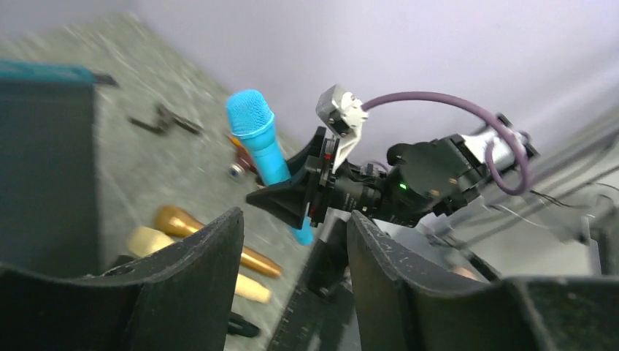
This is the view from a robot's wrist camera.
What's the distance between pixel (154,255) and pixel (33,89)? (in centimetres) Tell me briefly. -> 27.0 cm or so.
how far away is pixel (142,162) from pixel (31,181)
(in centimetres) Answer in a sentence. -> It comes to 29.8 cm.
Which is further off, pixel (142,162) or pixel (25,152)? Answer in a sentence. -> Pixel (142,162) is the farther one.
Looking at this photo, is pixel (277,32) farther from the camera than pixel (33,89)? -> yep
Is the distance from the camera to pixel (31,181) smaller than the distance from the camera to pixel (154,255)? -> nope
